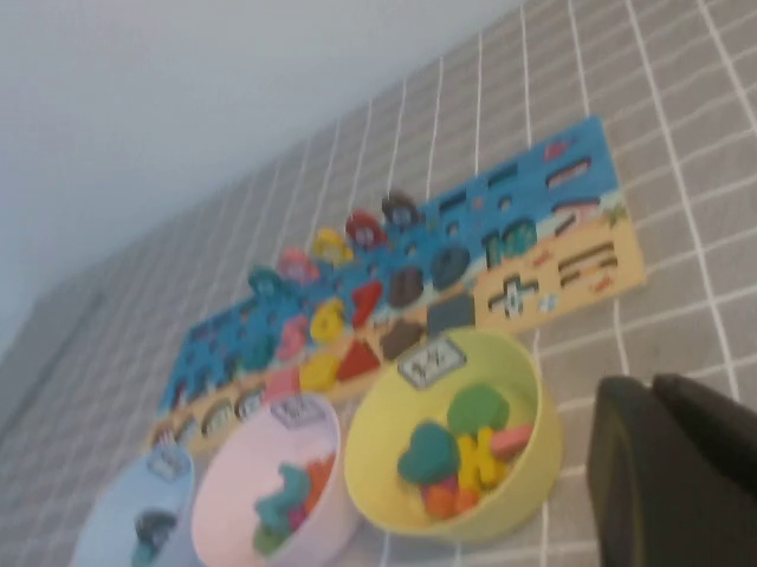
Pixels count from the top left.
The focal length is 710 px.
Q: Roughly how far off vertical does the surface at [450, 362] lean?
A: about 15 deg
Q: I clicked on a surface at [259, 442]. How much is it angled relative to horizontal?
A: about 77 deg
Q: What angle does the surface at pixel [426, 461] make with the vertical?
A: about 82 deg
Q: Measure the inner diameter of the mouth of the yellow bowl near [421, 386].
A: about 11 cm
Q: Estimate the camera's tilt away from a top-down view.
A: about 58 deg
